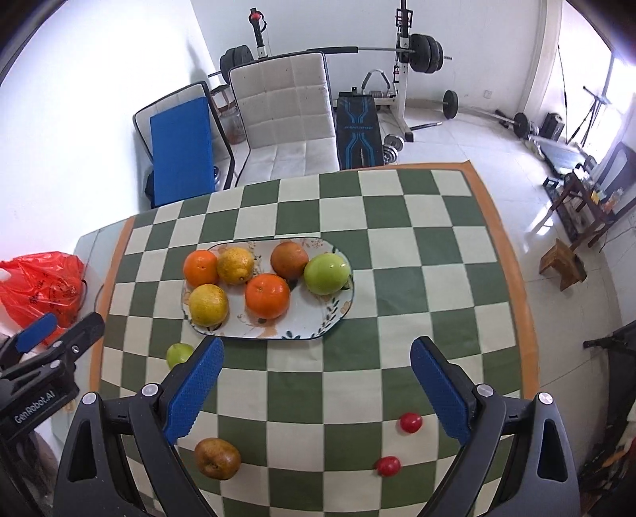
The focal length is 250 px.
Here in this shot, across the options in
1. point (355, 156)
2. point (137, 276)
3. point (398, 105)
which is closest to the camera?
point (137, 276)

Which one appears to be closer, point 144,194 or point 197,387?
point 197,387

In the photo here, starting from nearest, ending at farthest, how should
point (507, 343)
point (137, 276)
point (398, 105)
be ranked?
point (507, 343), point (137, 276), point (398, 105)

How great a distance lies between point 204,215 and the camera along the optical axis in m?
0.462

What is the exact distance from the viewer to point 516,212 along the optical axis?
1197 mm

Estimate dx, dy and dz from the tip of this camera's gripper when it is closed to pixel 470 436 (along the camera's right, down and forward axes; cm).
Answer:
(4.4, 1.2, -8.1)

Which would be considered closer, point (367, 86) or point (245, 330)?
point (245, 330)

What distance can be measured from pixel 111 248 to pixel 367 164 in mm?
1294

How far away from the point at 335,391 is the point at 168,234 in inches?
17.59

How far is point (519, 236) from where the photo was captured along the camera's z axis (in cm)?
112.4

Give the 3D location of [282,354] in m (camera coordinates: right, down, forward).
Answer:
(-0.047, 0.118, 0.329)

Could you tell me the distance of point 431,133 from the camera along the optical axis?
157.6 centimetres

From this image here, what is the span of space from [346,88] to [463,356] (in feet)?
6.881

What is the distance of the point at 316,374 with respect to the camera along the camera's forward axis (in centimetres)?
31.2

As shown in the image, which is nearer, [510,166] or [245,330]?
[245,330]

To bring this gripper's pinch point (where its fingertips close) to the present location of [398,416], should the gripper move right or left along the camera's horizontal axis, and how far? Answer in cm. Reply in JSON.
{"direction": "right", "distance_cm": 11.0}

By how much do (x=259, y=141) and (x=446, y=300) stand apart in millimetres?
1004

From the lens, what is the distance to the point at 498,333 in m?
0.295

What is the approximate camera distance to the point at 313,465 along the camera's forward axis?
10.03 inches

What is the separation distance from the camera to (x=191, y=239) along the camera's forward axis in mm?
441

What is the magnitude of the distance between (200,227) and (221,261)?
0.166 m

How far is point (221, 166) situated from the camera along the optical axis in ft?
3.247

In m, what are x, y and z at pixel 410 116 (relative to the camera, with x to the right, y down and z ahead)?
(0.812, -1.325, 1.699)

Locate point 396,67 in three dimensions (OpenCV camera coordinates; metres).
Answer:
(0.593, -1.488, 1.257)

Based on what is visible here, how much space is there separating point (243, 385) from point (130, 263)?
0.389 metres

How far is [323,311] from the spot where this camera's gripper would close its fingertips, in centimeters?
21.2

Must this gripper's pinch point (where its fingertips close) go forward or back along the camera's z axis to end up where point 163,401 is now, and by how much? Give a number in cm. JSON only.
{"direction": "back", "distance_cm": 6.6}
